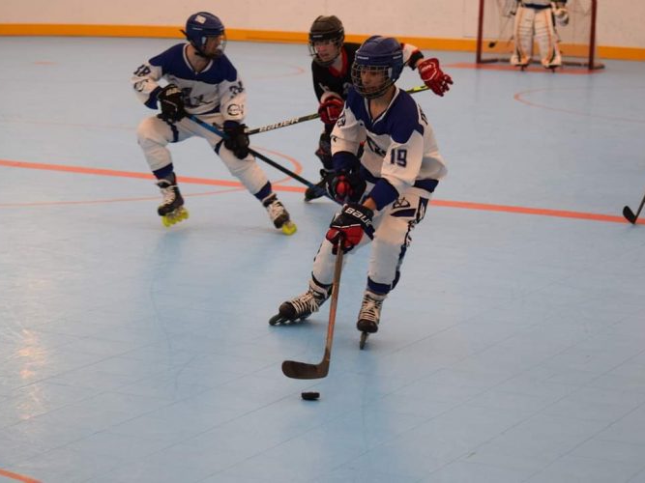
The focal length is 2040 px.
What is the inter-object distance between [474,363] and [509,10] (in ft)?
74.8

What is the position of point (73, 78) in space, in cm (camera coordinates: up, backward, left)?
(212, -2657, 325)

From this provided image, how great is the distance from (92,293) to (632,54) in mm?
22559

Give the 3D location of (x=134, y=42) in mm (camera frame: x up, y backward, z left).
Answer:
(3500, -35788, 3288)

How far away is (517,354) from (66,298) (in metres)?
2.50

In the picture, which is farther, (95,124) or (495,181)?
(95,124)

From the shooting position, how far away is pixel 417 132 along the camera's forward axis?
8685mm

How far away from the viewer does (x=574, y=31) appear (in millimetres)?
30495

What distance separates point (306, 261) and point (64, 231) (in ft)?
5.77

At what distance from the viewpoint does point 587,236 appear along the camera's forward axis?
12609 millimetres

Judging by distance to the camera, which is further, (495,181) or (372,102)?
(495,181)

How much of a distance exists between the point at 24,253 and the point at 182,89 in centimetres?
178

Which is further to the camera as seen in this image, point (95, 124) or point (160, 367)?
point (95, 124)

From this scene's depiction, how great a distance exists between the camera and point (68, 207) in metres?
13.8

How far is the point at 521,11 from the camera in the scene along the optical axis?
28669 millimetres

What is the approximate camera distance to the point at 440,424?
7.42 meters

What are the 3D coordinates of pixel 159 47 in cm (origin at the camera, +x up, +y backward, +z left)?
(320, -3372, 270)

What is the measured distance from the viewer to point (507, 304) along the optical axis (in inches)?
399

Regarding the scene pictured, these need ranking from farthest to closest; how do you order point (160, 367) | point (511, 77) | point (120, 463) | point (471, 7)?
1. point (471, 7)
2. point (511, 77)
3. point (160, 367)
4. point (120, 463)

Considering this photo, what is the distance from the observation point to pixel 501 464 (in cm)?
678

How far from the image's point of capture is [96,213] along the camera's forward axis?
44.2 feet

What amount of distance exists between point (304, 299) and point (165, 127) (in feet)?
12.2

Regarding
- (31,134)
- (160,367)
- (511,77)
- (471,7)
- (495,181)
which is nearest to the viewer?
(160,367)
